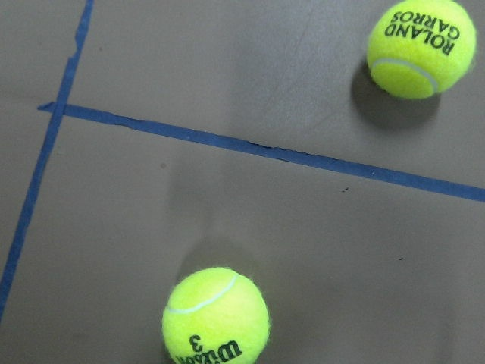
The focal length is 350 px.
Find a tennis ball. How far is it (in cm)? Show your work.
Location: (216, 316)
Edge pixels: (163, 315), (268, 315)
Size in the image = 268 - 163 = 105 px
Real size ≈ 6.7 cm
Depth = focal length × real size / size in the image = 350 × 6.7 / 105 = 22.3 cm
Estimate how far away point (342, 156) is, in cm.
27.6
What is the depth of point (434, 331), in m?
0.257
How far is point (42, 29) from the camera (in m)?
0.305
